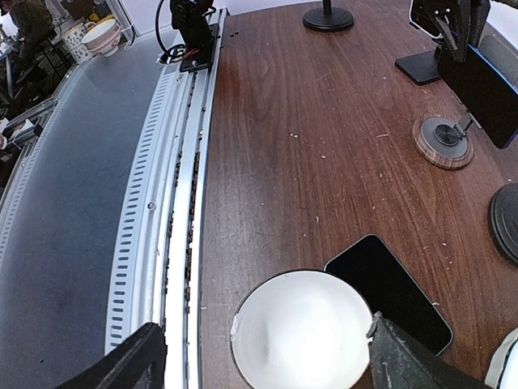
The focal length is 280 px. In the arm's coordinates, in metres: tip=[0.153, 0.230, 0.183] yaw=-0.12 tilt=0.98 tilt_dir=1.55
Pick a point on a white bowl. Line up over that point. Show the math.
White bowl: at (301, 327)
Going straight down, the gripper lands at: (291, 342)
Offset right in the image ≈ 0.009 m
Offset up in the image ≈ 0.011 m
Image right, in the arm's axes = (cos(yaw), sin(yaw)) = (cos(-0.12), sin(-0.12)) = (0.993, -0.120)
Image up, in the arm's axes = (-sin(yaw), cos(yaw)) = (0.120, 0.993)
Move = offset right * image right + offset up * image up = 0.009 * (0.993, -0.120) + 0.011 * (0.120, 0.993) = (0.010, 0.010) m
Target = tip + move = (0.153, 0.230) + (0.010, 0.010) = (0.163, 0.240) m
Length of the move = sqrt(0.010^2 + 0.010^2) = 0.014 m
Lined up to begin with (within 0.02 m)? 0.014 < 0.02, so yes
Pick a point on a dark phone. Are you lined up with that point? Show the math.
Dark phone: at (481, 87)
Going straight down, the gripper lands at: (291, 342)
Offset right in the image ≈ 0.234 m
Offset up in the image ≈ 0.211 m
Image right, in the arm's axes = (cos(yaw), sin(yaw)) = (cos(-0.12), sin(-0.12)) = (0.993, -0.120)
Image up, in the arm's axes = (-sin(yaw), cos(yaw)) = (0.120, 0.993)
Move = offset right * image right + offset up * image up = 0.234 * (0.993, -0.120) + 0.211 * (0.120, 0.993) = (0.258, 0.181) m
Target = tip + move = (0.153, 0.230) + (0.258, 0.181) = (0.411, 0.411) m
Length of the move = sqrt(0.258^2 + 0.181^2) = 0.315 m
Lined up (within 0.02 m)? 0.315 >= 0.02, so no
